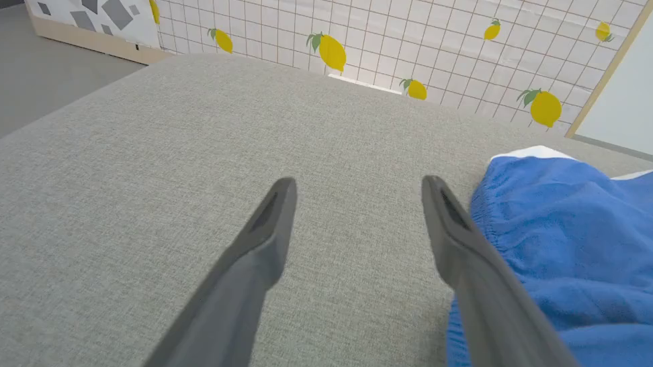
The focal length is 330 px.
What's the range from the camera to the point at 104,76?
107.2 centimetres
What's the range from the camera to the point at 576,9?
66.6 centimetres
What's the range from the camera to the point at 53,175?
25.2 centimetres
